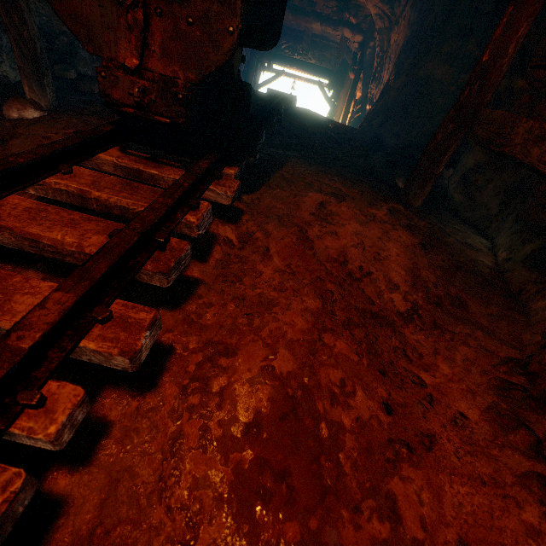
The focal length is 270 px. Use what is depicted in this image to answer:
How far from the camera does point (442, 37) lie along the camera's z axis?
14.4 feet

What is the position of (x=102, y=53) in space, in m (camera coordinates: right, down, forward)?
(-0.90, -1.17, 1.45)

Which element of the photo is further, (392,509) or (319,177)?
(319,177)

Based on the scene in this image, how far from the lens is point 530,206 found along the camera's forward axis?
2.33 metres

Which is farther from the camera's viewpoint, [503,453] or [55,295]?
[503,453]

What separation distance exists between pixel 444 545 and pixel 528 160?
2080mm

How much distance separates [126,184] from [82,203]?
0.24 meters

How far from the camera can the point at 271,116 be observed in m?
3.72

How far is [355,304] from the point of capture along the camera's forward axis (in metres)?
1.61

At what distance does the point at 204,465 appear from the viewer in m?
0.84

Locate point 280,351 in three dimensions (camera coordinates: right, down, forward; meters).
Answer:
(0.03, 0.34, 1.18)

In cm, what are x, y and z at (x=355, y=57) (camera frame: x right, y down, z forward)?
(296, -774, 980)

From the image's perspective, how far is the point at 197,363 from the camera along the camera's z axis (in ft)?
3.69

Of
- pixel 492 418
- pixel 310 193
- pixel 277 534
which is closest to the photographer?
pixel 277 534

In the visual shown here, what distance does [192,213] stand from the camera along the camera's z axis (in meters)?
1.45

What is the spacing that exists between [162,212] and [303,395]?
98 centimetres

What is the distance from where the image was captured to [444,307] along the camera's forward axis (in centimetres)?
178

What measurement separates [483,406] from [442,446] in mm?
328

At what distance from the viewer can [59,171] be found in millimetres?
1453

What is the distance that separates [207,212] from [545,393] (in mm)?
1792

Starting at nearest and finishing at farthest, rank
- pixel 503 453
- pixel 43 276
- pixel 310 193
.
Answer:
pixel 503 453
pixel 43 276
pixel 310 193

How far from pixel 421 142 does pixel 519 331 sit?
4057 mm

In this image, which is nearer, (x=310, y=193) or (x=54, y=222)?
(x=54, y=222)
